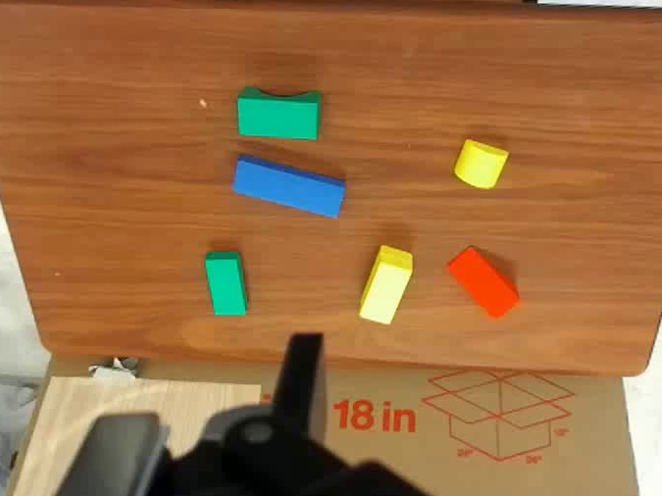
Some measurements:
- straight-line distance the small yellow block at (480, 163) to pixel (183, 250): 11 in
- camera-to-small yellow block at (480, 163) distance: 23 in
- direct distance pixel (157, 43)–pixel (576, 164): 14 in
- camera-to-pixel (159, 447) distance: 4 in
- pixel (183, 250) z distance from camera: 26 in
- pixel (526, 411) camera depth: 27 in
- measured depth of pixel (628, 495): 25 in
